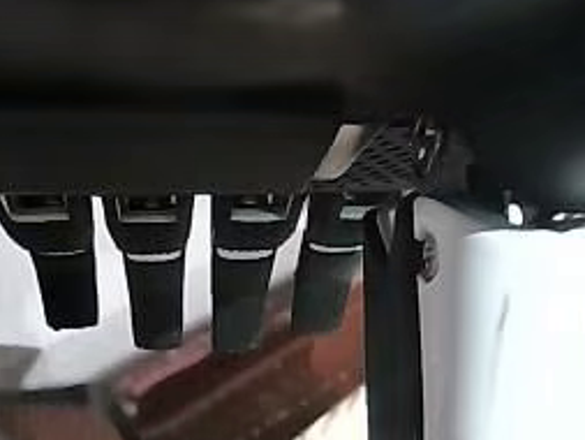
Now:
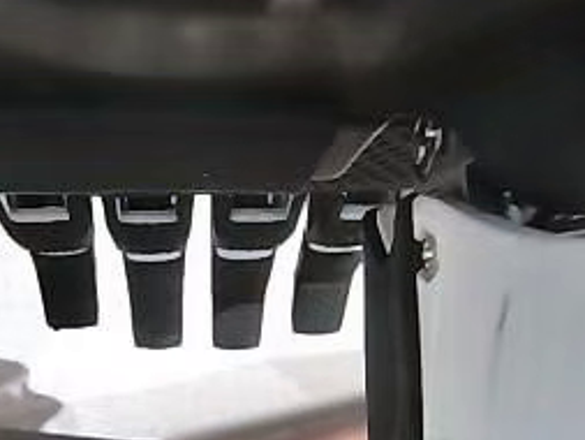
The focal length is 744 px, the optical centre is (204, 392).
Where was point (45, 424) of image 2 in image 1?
[23, 382]
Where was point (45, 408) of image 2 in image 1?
[19, 357]
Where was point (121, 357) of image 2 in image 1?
hidden
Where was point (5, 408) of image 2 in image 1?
out of view
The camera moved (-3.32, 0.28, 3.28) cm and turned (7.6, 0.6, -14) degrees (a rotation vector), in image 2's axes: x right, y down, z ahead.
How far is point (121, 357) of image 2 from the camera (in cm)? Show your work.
In image 1: hidden, so can't triangulate
Depth by eye: about 63.7 cm
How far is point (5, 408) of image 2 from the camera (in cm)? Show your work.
In image 1: out of view, so can't triangulate
Depth by eye: about 59.0 cm
